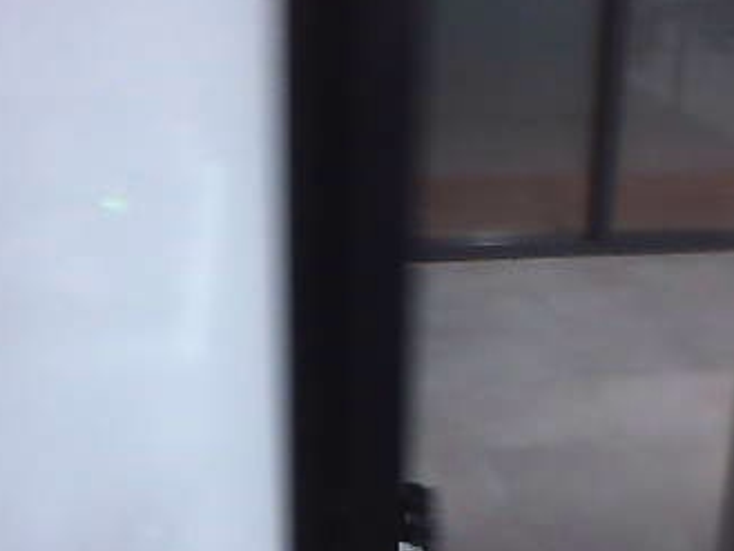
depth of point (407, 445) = 0.29 m.
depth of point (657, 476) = 1.99 m.
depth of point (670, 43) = 2.88 m.
